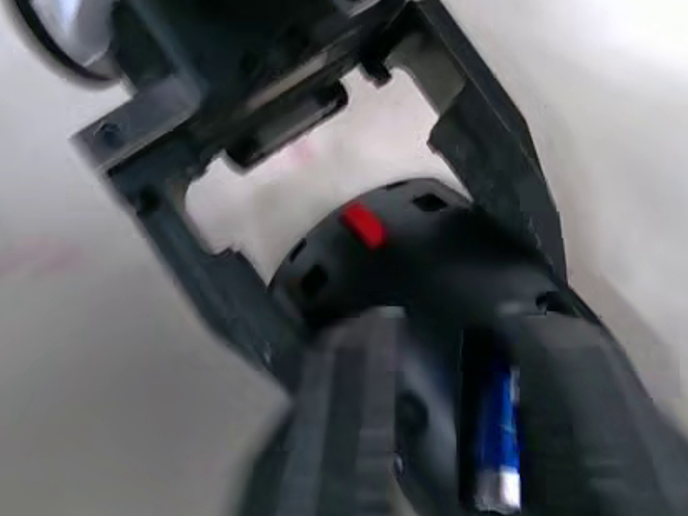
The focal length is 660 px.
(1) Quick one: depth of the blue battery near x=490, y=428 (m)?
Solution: Close to 0.126 metres.
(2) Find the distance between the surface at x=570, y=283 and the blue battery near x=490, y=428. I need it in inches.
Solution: Approximately 2.2 inches.
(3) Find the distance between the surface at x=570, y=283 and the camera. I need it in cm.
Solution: 16.4 centimetres from the camera.
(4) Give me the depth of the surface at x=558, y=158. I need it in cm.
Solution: I'd estimate 18.6 centimetres.
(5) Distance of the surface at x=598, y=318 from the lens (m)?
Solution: I'd say 0.152 metres.
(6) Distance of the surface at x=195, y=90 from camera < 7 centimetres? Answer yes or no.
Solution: No.
